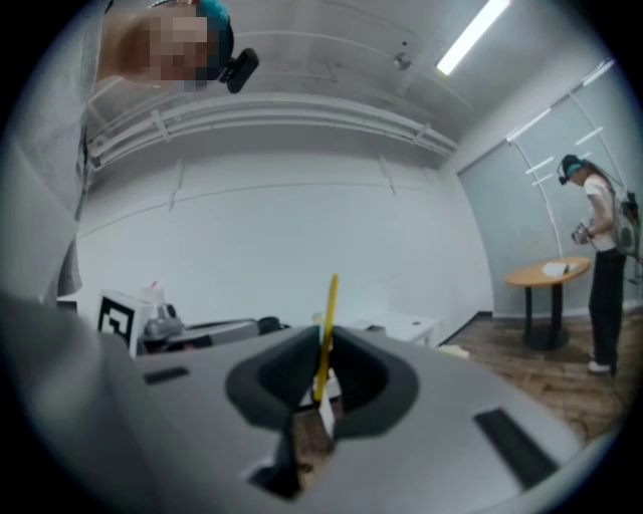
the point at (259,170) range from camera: 144 centimeters.
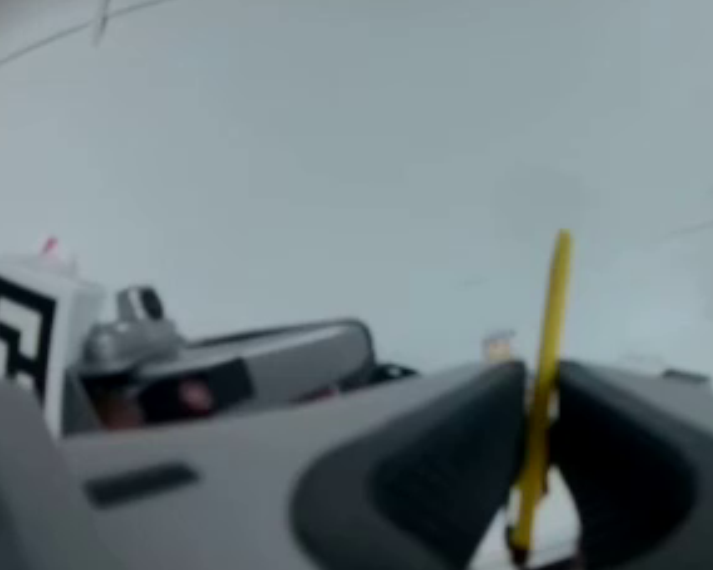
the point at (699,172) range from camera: 85 centimeters.
